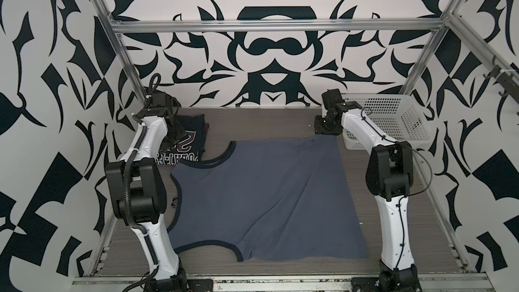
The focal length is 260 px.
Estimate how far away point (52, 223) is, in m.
0.702
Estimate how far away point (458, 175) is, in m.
0.890
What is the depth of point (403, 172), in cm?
62.6
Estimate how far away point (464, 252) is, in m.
0.870
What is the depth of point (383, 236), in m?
0.682
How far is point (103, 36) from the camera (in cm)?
95.6
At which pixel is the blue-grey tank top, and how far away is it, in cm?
(297, 199), 92.9 cm
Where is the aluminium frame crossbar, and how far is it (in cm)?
(235, 25), 97.3 cm
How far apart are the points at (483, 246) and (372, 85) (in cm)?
71.0
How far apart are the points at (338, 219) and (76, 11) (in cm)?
107.6
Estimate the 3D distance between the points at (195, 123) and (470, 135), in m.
1.004
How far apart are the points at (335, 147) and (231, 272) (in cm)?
61.7
